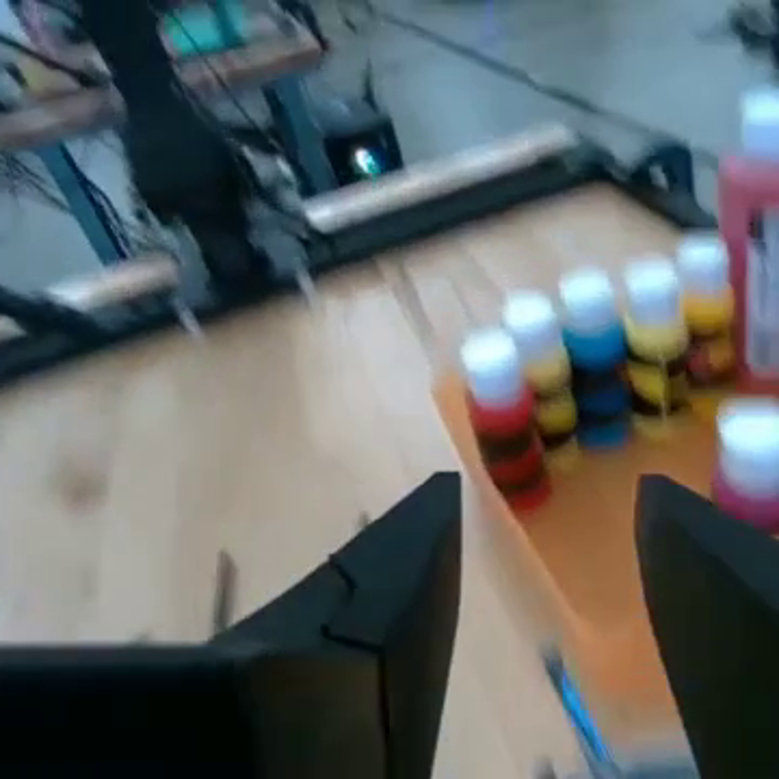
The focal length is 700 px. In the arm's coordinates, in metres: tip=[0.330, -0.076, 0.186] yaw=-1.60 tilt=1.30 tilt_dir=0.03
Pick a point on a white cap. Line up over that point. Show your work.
White cap: pixel (756, 425)
Spot straight below the gripper: below the picture
Gap right in the picture ≈ 0.067 m
Gap up in the picture ≈ 0.123 m
Picture right, in the arm's axes = (cos(yaw), sin(yaw)) = (cos(-1.60), sin(-1.60)) = (-0.029, -1.000)
Picture up, in the arm's axes = (-sin(yaw), cos(yaw)) = (1.000, -0.029)
Move = gap right · picture right + gap up · picture up = 0.067 · (-0.029, -1.000) + 0.123 · (1.000, -0.029) = (0.121, -0.071) m
Target = tip + move = (0.330, -0.076) + (0.121, -0.071) = (0.451, -0.147) m
Distance to move = √(0.121² + (-0.071)²) = 0.140 m
Lined up already (within 0.02 m)? 0.140 ≥ 0.02, so no
